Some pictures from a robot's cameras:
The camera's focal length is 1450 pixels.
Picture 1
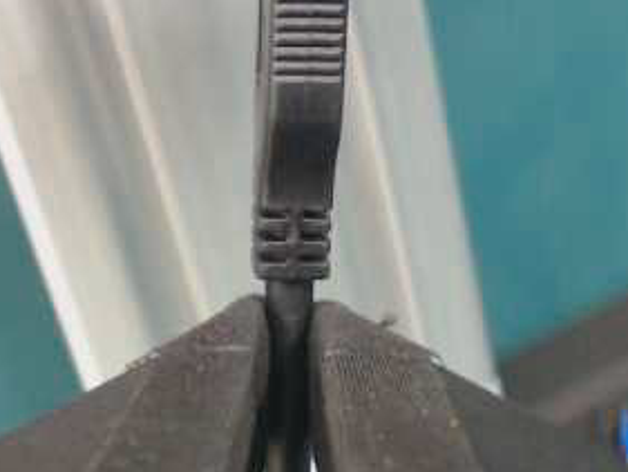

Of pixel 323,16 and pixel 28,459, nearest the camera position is pixel 28,459.
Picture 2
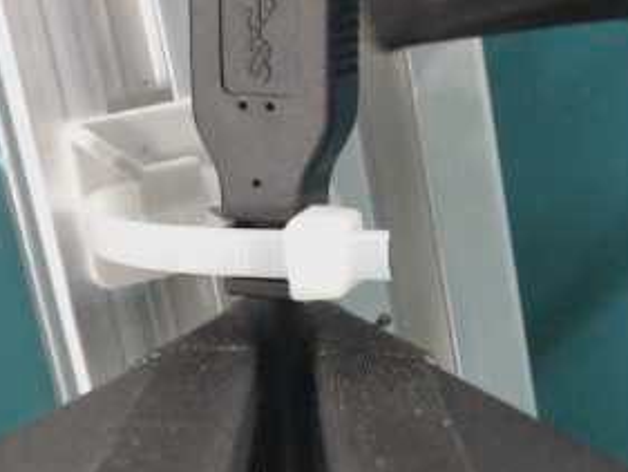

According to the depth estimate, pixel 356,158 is 189 mm from the camera.
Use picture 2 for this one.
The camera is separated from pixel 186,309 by 190 mm.
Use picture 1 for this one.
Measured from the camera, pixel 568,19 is 233 mm away.
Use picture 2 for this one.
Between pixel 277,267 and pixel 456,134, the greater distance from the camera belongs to pixel 456,134.
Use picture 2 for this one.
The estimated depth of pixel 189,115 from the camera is 173 mm.
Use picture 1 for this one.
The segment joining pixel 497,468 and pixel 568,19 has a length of 149 mm.
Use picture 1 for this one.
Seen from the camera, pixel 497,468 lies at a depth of 96 mm.
